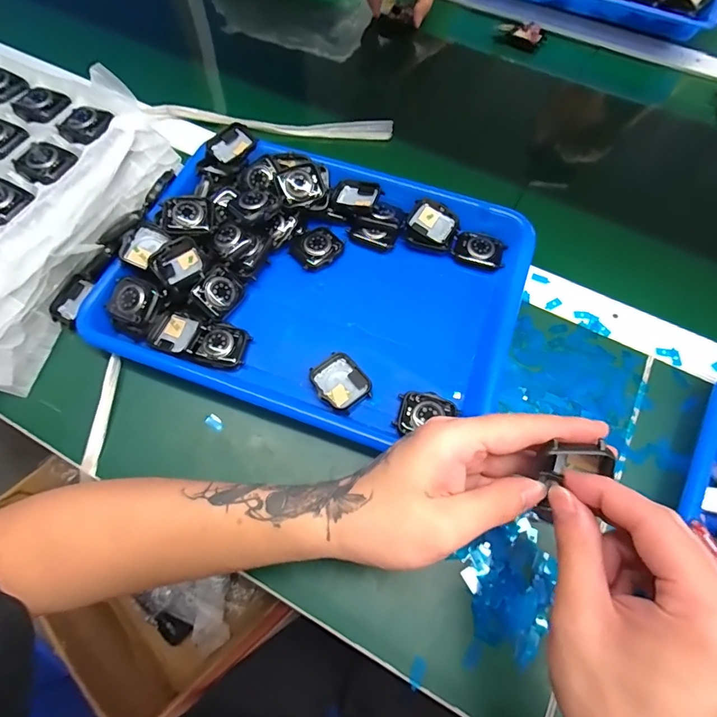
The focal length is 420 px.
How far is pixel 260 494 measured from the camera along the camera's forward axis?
24.0 centimetres

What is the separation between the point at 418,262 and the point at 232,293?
0.556 feet

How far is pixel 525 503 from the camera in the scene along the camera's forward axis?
8.68 inches

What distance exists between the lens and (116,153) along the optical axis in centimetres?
36.5

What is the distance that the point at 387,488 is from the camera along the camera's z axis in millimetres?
213

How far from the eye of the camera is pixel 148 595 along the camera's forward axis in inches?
33.16

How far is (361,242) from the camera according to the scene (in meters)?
0.40

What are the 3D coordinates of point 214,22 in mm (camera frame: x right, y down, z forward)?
(-285, -668, 839)

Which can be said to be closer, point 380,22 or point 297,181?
point 297,181

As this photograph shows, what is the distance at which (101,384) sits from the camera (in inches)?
12.95

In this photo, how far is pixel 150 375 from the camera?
13.64 inches

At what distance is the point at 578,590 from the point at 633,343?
0.825ft

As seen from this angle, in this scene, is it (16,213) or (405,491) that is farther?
(16,213)

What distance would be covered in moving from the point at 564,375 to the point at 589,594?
7.86 inches

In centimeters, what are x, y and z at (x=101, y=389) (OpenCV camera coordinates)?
(-19.9, 2.4, 32.7)

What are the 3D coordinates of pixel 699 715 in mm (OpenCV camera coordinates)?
(124, 129, 153)

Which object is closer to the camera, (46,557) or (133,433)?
(46,557)

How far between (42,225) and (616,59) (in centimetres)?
68.9

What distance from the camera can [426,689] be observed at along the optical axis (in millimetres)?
266

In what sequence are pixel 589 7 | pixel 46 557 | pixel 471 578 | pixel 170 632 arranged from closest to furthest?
pixel 46 557, pixel 471 578, pixel 589 7, pixel 170 632

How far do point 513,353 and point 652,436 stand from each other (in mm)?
121

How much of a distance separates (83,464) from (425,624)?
0.27 metres

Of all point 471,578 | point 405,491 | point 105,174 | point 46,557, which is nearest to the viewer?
point 405,491
